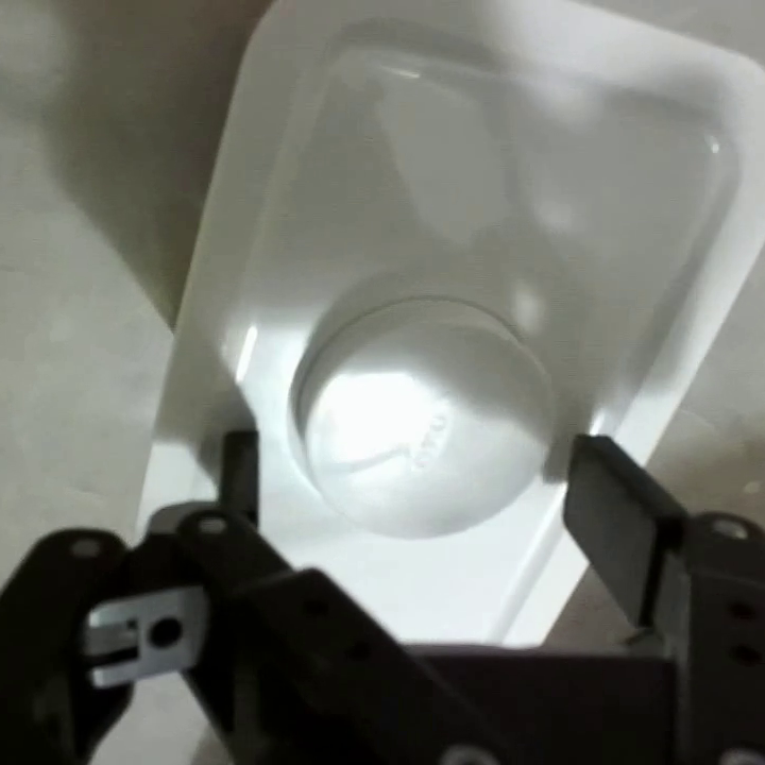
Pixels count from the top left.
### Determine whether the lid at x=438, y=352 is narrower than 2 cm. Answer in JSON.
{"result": false}

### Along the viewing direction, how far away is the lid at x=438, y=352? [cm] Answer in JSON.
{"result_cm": 15.3}

